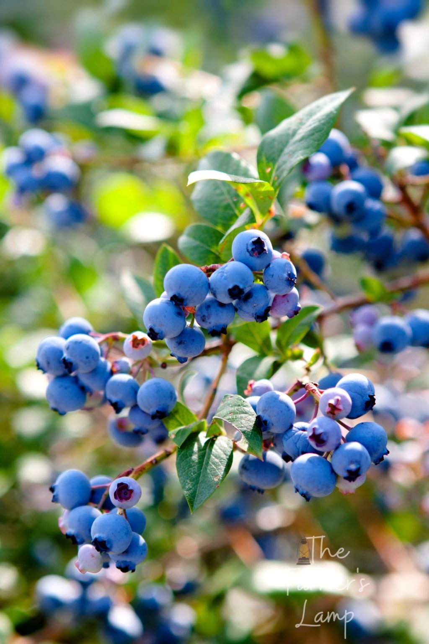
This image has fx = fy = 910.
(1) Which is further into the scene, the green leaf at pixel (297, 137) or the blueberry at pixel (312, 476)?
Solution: green leaf
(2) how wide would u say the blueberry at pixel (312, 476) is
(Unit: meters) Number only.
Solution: 0.015
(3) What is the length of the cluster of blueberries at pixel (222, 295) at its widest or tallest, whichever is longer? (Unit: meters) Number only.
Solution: 0.049
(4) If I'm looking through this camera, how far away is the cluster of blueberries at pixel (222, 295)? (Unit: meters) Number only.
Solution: 0.277
